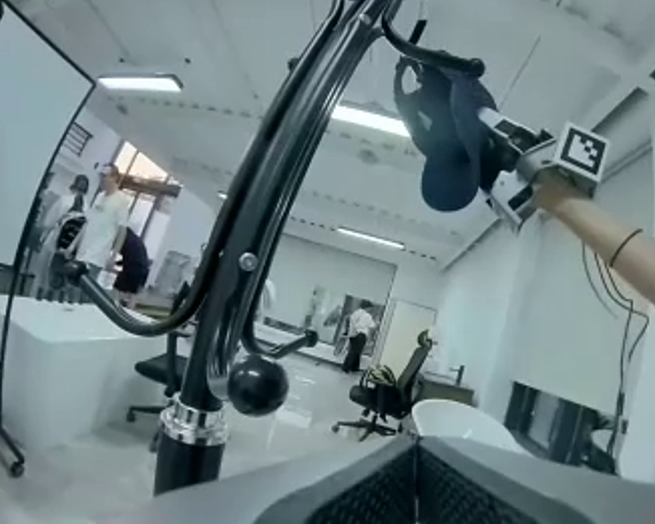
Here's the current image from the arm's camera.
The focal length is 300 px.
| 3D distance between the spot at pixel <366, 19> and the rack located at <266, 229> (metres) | 0.22 |
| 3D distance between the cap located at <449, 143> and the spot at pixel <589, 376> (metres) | 1.89 |
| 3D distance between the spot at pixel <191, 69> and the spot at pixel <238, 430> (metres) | 3.35 |
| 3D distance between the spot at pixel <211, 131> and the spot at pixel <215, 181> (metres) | 1.21 |
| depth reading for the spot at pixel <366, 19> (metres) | 0.25 |
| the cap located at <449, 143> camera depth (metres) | 0.35 |
